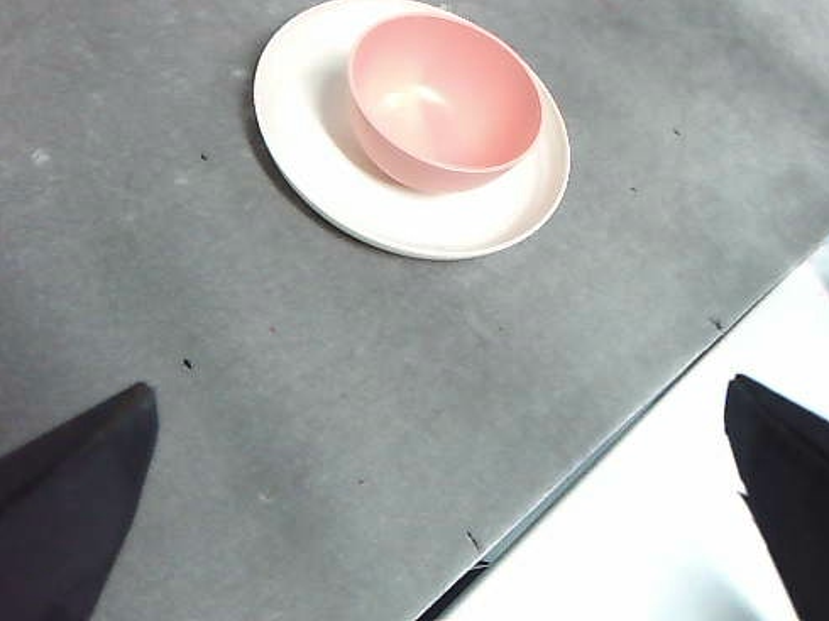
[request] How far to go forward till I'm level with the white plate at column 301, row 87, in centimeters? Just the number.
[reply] 36.2
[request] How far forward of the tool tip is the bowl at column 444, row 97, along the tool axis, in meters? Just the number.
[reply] 0.398
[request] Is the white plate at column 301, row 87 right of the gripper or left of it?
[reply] left
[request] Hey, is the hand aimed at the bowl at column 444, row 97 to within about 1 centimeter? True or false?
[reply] false
